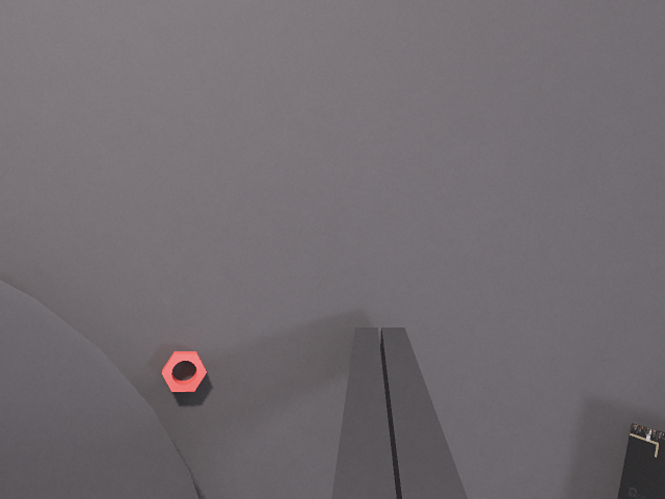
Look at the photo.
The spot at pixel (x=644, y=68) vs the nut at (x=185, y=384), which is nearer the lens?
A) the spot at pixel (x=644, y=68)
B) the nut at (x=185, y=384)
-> B) the nut at (x=185, y=384)
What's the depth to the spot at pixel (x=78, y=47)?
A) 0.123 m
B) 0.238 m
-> A) 0.123 m
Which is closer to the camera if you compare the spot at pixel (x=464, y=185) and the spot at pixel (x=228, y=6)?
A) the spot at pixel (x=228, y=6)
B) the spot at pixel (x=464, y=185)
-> A) the spot at pixel (x=228, y=6)
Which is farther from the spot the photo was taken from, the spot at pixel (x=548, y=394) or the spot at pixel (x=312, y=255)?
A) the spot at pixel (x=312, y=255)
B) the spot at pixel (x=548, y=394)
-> B) the spot at pixel (x=548, y=394)
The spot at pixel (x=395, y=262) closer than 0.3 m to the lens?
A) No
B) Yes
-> B) Yes
